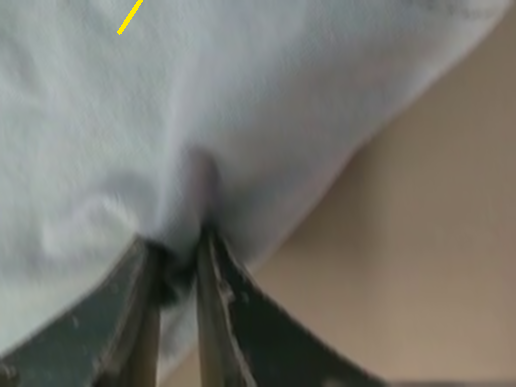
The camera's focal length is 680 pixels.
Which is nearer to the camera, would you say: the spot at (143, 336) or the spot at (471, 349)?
the spot at (143, 336)
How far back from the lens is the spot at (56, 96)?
14.2 cm
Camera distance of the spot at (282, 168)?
13.7 cm
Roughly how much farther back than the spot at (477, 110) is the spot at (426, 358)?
2.5 cm
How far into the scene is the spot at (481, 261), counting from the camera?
14.7 cm
